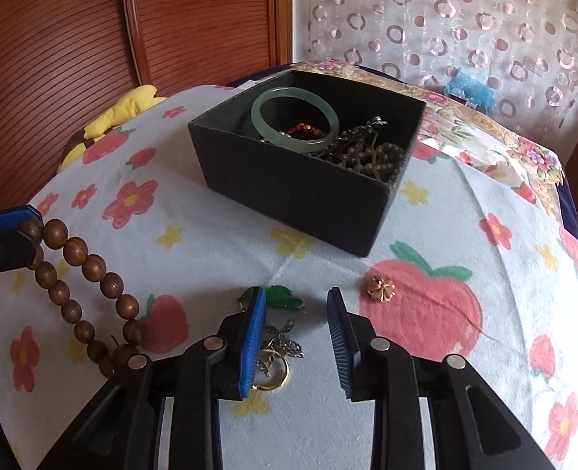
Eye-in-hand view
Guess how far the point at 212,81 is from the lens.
The point at 212,81 sits about 0.874m away.
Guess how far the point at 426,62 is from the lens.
The point at 426,62 sits about 1.325m away.
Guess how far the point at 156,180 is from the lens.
The point at 156,180 sits about 0.198m away.
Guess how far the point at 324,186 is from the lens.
The point at 324,186 sits about 0.119m away.
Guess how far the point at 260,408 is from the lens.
The point at 260,408 sits about 0.097m away.
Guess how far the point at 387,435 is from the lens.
The point at 387,435 sits about 0.042m away.
